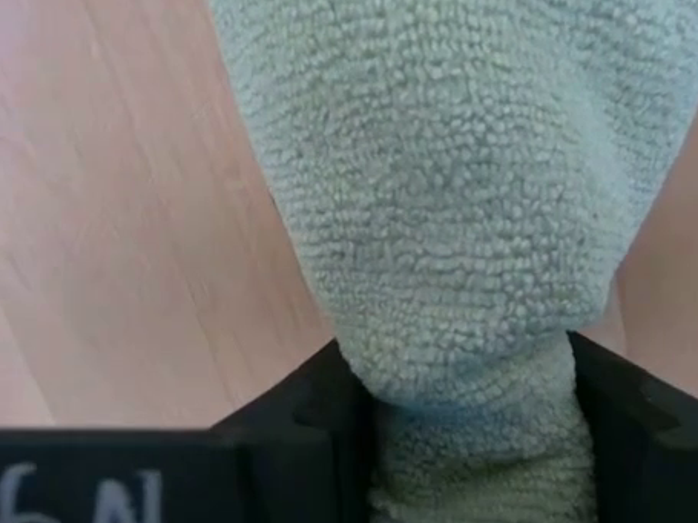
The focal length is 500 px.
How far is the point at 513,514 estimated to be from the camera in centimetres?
7.1

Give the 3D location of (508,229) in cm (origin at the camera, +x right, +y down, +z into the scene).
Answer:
(2.2, -0.4, 6.5)

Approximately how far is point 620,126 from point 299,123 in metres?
0.05

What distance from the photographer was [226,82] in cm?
9.2

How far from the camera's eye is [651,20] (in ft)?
0.21

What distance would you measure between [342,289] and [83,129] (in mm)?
62

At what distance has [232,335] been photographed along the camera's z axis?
106 mm

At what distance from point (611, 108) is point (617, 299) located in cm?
4.0

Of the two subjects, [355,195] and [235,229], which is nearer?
[355,195]

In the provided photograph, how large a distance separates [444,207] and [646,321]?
0.182 feet

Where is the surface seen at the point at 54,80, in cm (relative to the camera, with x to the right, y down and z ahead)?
(-5.3, -3.3, 9.7)

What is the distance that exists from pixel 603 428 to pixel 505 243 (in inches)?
1.13

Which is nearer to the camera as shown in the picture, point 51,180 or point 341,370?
point 341,370

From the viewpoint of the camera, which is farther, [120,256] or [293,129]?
[120,256]

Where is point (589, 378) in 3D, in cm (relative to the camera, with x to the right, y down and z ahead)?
(3.6, 1.8, 7.1)

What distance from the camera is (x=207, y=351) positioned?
0.353 ft

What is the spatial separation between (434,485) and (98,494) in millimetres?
52

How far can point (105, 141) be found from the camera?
0.10 meters

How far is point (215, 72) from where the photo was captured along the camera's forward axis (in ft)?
0.30

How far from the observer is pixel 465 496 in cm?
7.3

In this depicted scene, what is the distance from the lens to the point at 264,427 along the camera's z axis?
0.06 m
